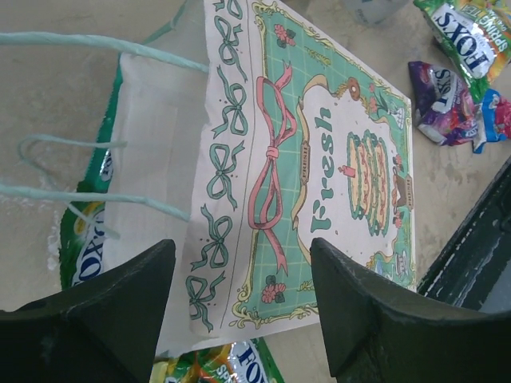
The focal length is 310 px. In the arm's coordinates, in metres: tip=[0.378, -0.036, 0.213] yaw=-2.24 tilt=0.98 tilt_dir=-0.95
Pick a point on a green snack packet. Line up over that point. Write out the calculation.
Green snack packet: at (471, 29)
Going straight down, the gripper lands at: (236, 245)
Offset right in the image ≈ 0.295 m
Offset up in the image ≈ 0.225 m
Image right, in the arm's axes = (cos(yaw), sin(yaw)) = (cos(-2.24), sin(-2.24)) = (-0.620, -0.784)
Image up, in the arm's axes = (-sin(yaw), cos(yaw)) = (0.784, -0.620)
Move = offset right * image right + offset up * image up = 0.295 * (-0.620, -0.784) + 0.225 * (0.784, -0.620) = (-0.006, -0.371) m
Target = tip + move = (0.378, -0.036) + (-0.006, -0.371) = (0.372, -0.407) m
Distance to move = sqrt((-0.006)^2 + (-0.371)^2) = 0.371 m
Lined up before the move (within 0.02 m)? 0.371 >= 0.02, so no
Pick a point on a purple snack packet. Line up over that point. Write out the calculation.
Purple snack packet: at (445, 111)
Going straight down, the gripper lands at: (236, 245)
Offset right in the image ≈ 0.366 m
Offset up in the image ≈ 0.171 m
Image right, in the arm's axes = (cos(yaw), sin(yaw)) = (cos(-2.24), sin(-2.24)) = (-0.620, -0.784)
Image up, in the arm's axes = (-sin(yaw), cos(yaw)) = (0.784, -0.620)
Move = offset right * image right + offset up * image up = 0.366 * (-0.620, -0.784) + 0.171 * (0.784, -0.620) = (-0.093, -0.393) m
Target = tip + move = (0.378, -0.036) + (-0.093, -0.393) = (0.285, -0.429) m
Distance to move = sqrt((-0.093)^2 + (-0.393)^2) = 0.404 m
Lined up before the move (within 0.02 m)? 0.404 >= 0.02, so no
